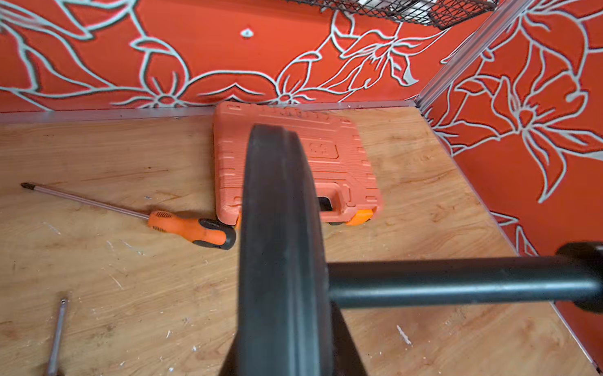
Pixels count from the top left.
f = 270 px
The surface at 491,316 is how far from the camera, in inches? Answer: 20.3 in.
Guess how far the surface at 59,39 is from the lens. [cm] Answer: 31.2 cm.
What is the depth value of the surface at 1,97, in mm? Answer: 340 mm.
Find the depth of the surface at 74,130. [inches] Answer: 14.5 in.
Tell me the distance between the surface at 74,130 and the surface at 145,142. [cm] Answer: 9.0 cm.
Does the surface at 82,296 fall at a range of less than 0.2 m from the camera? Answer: No.
